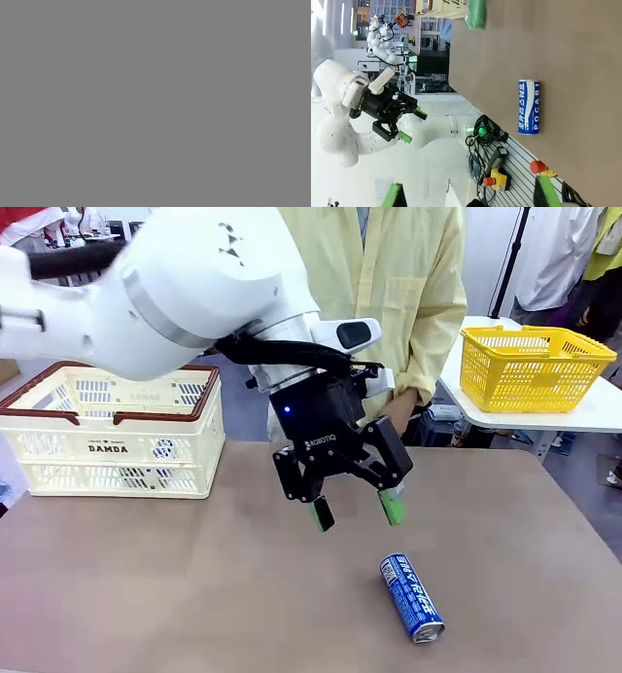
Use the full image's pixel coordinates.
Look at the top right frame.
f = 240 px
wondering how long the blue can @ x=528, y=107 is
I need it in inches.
Roughly 5.1 inches.

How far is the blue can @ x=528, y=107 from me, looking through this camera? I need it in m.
The blue can @ x=528, y=107 sits about 0.566 meters away.

